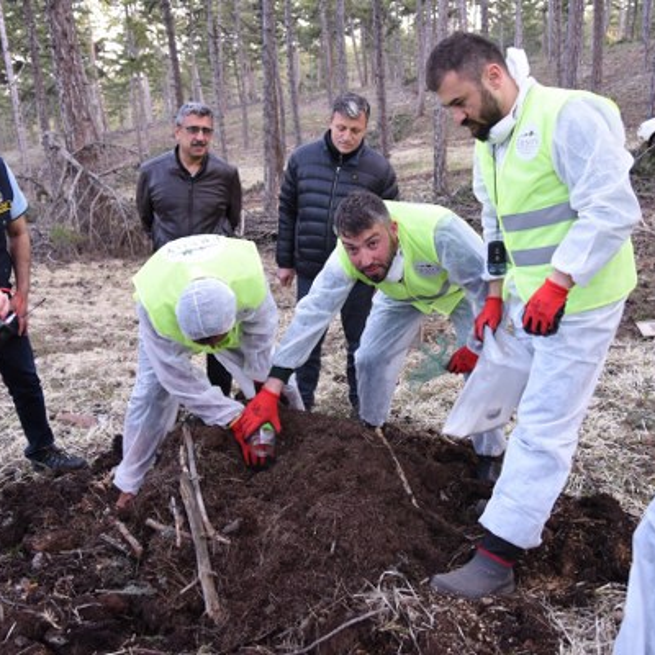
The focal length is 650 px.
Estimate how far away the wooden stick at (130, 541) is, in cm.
274.0
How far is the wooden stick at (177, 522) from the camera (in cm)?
267.8
